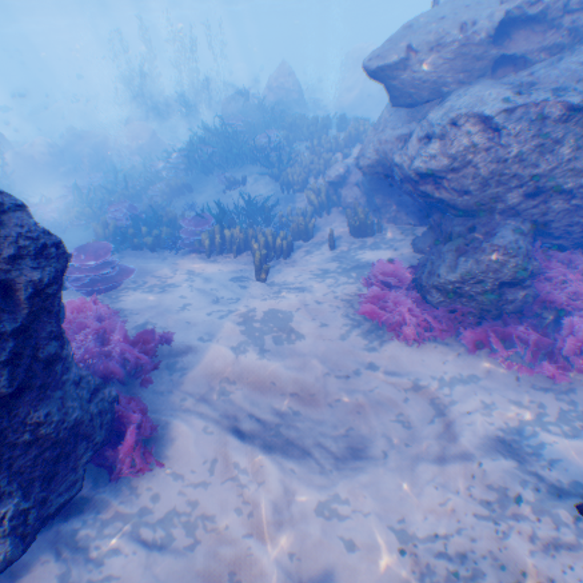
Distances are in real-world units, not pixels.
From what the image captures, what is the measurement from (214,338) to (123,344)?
1610 millimetres

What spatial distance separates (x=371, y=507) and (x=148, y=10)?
207ft

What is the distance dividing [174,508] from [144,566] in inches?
25.4

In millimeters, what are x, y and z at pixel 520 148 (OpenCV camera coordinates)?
(3664, -2325, 7316)

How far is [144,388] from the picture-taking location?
6.16 m

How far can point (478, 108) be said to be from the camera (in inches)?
296

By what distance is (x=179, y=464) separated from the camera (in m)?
5.34

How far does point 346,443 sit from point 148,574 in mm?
2816

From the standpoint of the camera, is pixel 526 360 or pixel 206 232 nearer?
pixel 526 360

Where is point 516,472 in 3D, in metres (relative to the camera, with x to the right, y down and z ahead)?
(2.68, 2.19, 5.52)

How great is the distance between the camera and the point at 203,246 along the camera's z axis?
414 inches

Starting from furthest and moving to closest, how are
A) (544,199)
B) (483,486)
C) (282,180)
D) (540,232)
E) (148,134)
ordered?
(148,134) → (282,180) → (540,232) → (544,199) → (483,486)

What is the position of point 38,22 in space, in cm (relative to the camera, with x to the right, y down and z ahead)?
(-3344, -3538, 5224)

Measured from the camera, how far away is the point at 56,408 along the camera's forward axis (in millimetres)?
4144

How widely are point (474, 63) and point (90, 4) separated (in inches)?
2066

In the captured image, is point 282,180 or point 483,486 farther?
point 282,180

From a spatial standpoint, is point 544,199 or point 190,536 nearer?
point 190,536

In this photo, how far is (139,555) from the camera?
176 inches

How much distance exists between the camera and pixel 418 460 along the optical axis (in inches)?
223

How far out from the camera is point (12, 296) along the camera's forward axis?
11.9 feet

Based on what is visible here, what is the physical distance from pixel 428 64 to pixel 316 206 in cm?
441

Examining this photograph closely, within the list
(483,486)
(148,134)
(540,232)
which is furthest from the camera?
(148,134)

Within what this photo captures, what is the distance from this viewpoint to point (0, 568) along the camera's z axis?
3.56 m
